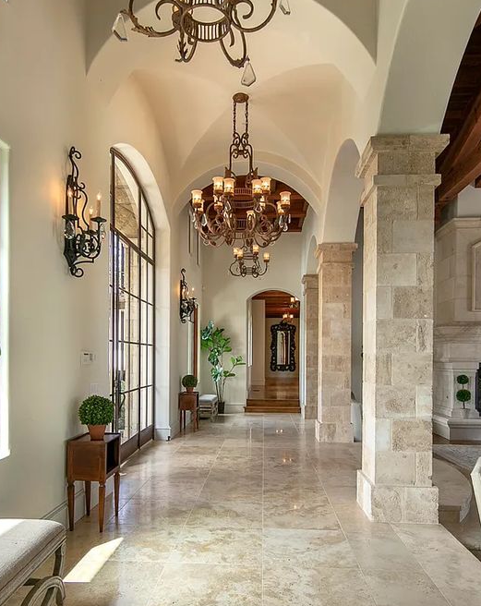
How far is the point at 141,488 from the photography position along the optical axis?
550 cm

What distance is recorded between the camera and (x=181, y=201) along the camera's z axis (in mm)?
8792

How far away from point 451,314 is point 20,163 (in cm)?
899

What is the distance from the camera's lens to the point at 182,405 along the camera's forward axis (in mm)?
9473

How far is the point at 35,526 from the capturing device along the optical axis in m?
2.84

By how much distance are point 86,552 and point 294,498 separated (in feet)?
6.80

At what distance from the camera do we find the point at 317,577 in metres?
3.43

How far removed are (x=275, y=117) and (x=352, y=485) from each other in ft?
14.5

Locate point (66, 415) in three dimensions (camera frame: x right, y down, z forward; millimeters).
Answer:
(-1260, 806, 4168)

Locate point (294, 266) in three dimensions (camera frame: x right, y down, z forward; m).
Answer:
(1.29, -0.88, 13.73)

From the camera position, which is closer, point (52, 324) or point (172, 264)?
point (52, 324)

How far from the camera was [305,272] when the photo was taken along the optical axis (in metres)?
12.6

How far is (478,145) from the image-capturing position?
854 centimetres

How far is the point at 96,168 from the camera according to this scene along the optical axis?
4.92 meters

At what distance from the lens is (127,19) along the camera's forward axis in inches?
114

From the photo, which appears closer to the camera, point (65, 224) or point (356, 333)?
point (65, 224)

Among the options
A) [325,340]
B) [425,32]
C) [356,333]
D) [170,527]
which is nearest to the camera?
[425,32]

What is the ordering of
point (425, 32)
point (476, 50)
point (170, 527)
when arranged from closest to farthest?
1. point (425, 32)
2. point (170, 527)
3. point (476, 50)

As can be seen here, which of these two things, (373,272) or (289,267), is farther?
(289,267)

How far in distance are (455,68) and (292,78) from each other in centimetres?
258

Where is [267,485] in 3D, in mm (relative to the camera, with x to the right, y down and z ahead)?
(262, 1781, 5701)

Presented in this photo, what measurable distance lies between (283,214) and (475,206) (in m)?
5.93

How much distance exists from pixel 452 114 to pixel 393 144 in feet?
14.7
